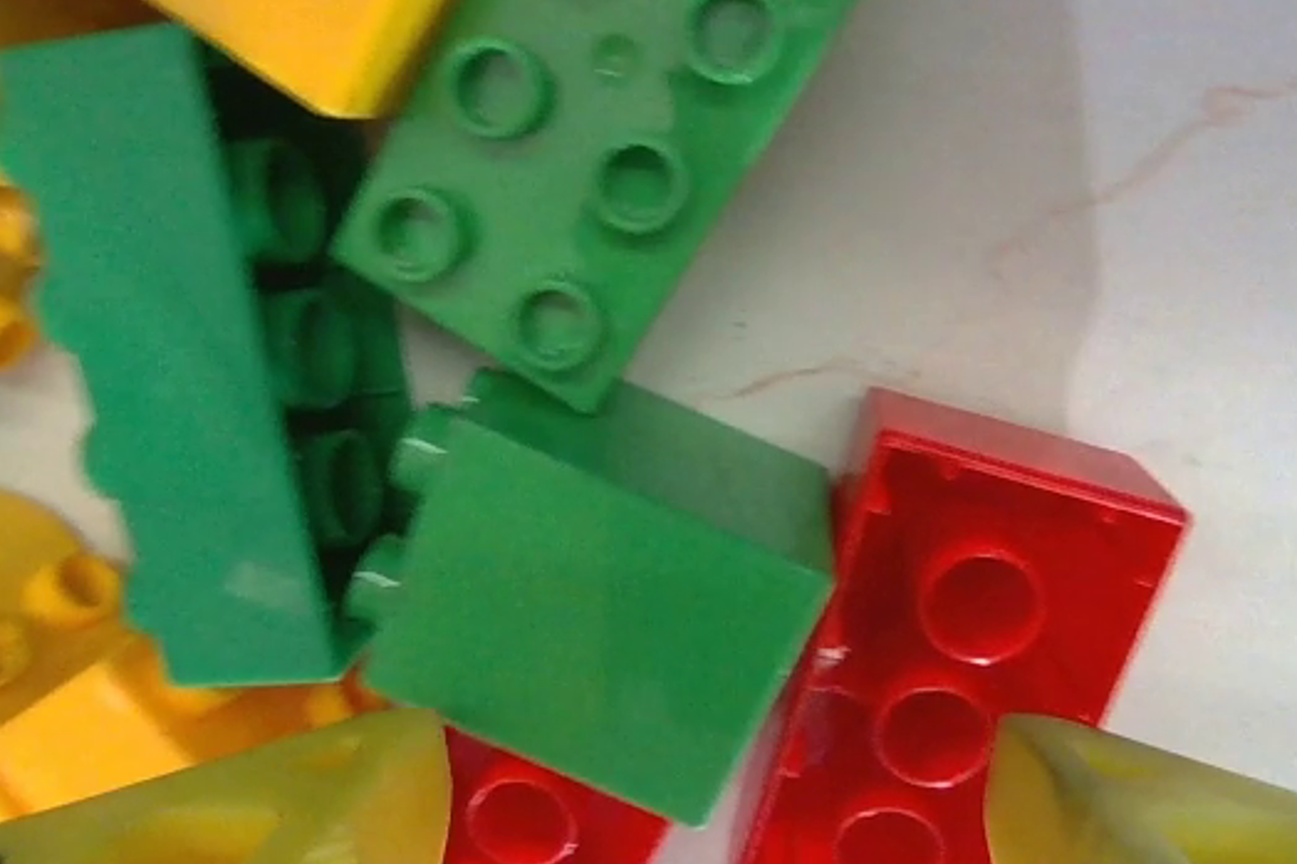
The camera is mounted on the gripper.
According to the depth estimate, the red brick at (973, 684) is 10.3 cm from the camera.
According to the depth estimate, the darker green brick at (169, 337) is 9.0 cm from the camera.
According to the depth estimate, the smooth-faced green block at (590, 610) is 9.3 cm from the camera.
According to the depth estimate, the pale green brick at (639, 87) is 9.0 cm from the camera.
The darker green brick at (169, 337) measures 3.3 cm across.
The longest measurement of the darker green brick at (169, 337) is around 6.3 cm.
